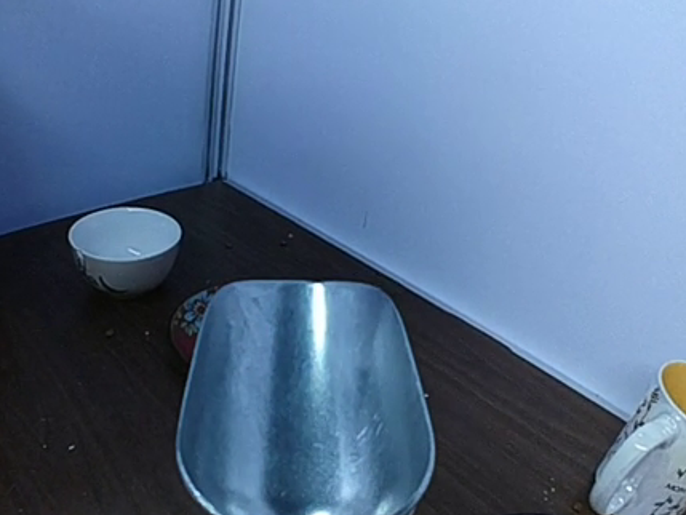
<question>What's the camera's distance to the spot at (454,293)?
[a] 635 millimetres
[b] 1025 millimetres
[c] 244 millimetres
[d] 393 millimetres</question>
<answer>a</answer>
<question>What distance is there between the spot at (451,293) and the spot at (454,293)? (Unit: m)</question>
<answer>0.005 metres</answer>
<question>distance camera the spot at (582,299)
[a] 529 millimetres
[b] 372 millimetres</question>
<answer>a</answer>
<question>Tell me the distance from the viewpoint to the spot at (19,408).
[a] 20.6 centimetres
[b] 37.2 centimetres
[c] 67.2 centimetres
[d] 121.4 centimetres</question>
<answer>b</answer>
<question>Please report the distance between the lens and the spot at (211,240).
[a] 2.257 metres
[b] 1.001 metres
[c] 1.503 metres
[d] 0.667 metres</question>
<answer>d</answer>
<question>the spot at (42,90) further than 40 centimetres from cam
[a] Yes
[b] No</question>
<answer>a</answer>
